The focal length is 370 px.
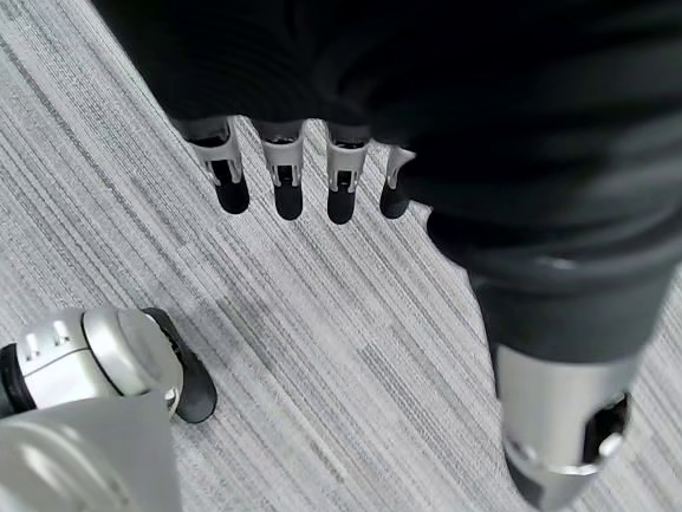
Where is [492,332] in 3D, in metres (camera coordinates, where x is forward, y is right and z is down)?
(0.075, 0.031, 0.016)

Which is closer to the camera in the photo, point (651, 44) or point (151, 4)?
point (651, 44)

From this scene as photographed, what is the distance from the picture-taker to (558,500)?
8.2cm

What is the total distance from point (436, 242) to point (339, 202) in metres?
0.125

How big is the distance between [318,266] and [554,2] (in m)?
0.545

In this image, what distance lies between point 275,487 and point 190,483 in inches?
4.84

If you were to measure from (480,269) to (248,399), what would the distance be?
21.84 inches

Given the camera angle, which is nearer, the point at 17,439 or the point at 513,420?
the point at 513,420

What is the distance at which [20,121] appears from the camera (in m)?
0.553

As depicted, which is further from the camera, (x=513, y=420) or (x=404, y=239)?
(x=404, y=239)

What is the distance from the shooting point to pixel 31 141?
1.812 ft

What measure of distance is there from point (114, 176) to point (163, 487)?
483 mm

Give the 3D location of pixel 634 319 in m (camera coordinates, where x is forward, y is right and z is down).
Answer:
(0.062, 0.050, 0.011)

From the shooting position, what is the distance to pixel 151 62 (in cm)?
8.4

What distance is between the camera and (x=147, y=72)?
0.090 metres

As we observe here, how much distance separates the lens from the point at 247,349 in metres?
0.559

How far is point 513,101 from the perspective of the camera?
53 millimetres

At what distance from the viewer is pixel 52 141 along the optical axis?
55.6 centimetres

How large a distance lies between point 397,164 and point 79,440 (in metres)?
0.197

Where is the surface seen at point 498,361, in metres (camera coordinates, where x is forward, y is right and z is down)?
(0.079, 0.034, 0.023)

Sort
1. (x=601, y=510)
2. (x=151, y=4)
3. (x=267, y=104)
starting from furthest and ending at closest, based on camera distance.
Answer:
(x=601, y=510), (x=267, y=104), (x=151, y=4)

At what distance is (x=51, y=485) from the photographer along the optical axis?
0.152m

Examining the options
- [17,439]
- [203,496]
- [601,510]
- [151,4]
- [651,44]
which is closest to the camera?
[651,44]
